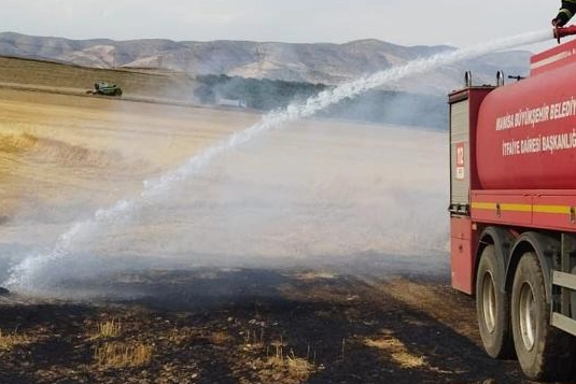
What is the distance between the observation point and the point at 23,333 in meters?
12.2

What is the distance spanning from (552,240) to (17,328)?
19.5 feet

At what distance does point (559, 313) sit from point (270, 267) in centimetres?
1041

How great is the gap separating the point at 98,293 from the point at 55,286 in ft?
2.94

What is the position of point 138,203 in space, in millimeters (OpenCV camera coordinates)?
(-3826, 309, 28379)

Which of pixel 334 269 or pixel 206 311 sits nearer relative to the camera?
pixel 206 311

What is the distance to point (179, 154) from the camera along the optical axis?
4029cm

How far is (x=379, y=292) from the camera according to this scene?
1662 centimetres

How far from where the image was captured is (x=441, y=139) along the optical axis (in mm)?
57475

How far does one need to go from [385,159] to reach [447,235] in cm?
1991

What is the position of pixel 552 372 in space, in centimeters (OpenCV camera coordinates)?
(241, 164, 1055)

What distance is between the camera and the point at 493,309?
1220cm

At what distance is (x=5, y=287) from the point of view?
52.7ft

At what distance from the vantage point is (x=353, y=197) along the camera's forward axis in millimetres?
32880

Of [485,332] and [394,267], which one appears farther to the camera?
[394,267]

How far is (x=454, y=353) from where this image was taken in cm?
1207

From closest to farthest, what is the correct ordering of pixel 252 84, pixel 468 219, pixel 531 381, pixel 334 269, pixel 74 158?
pixel 531 381 → pixel 468 219 → pixel 334 269 → pixel 74 158 → pixel 252 84

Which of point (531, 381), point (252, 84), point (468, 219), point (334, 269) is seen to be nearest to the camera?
point (531, 381)

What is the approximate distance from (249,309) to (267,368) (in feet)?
12.6

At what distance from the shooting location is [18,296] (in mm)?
15207

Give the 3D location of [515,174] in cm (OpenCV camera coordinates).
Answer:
(226, -18, 1136)

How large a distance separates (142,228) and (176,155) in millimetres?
15292

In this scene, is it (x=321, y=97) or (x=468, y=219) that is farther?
(x=321, y=97)
